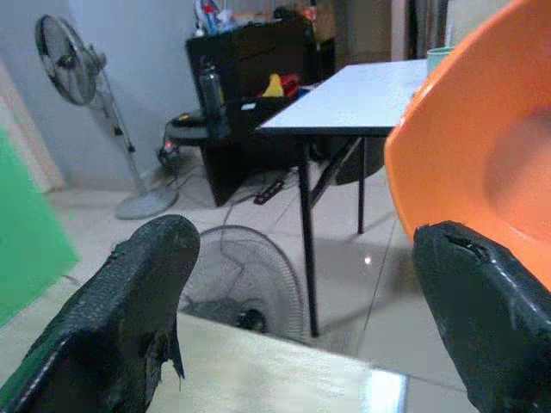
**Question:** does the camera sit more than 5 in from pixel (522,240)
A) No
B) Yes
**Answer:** B

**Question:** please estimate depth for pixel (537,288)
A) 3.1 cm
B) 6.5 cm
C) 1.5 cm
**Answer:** B

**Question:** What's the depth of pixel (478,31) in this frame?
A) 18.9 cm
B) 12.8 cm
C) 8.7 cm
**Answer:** A

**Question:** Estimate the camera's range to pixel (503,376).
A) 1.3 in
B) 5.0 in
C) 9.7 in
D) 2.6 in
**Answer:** D

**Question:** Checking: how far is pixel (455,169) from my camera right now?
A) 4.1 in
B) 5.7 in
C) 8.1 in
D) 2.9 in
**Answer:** C

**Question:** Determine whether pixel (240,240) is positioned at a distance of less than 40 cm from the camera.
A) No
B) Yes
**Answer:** A

